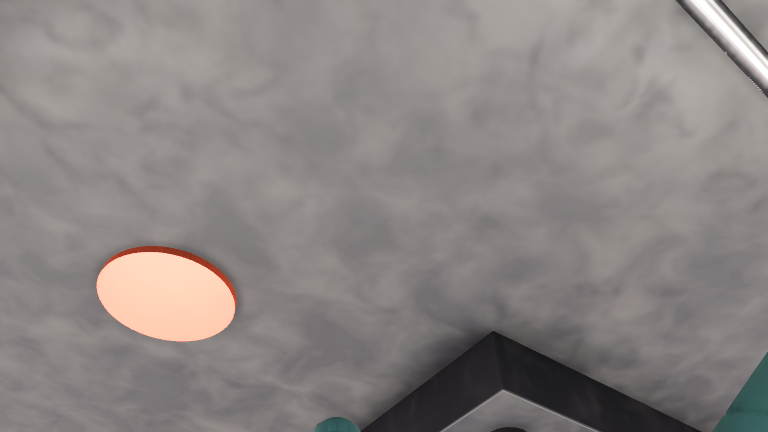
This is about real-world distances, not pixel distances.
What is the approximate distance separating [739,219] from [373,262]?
24.8 centimetres

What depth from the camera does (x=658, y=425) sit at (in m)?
0.524

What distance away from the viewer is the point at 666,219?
38.9 centimetres

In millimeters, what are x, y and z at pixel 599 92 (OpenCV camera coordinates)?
(121, -69, 327)

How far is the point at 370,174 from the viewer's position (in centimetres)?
36.5

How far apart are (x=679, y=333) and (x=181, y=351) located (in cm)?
40.7

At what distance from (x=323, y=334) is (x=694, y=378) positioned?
0.325 m

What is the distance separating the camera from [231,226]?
39.4 centimetres

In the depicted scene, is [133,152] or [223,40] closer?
[223,40]

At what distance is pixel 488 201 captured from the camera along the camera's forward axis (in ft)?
1.245

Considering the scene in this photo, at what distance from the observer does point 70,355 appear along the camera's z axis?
49.0 centimetres

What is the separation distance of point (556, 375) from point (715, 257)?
152 mm

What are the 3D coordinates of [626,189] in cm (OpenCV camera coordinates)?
(15.5, -1.7, 37.3)

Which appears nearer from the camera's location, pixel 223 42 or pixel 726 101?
pixel 223 42

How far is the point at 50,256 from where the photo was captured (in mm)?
414

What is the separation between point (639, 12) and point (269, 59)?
0.194m

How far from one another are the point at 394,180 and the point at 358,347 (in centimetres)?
17.5

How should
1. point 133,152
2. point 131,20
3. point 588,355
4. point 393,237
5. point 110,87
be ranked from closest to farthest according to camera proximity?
point 131,20 → point 110,87 → point 133,152 → point 393,237 → point 588,355

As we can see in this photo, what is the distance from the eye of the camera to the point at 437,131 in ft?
1.131

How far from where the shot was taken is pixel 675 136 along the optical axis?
34.6cm

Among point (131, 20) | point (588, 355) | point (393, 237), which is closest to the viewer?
point (131, 20)

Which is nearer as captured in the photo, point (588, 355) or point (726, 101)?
point (726, 101)

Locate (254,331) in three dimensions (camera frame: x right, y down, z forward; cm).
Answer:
(-10.4, 9.3, 46.8)
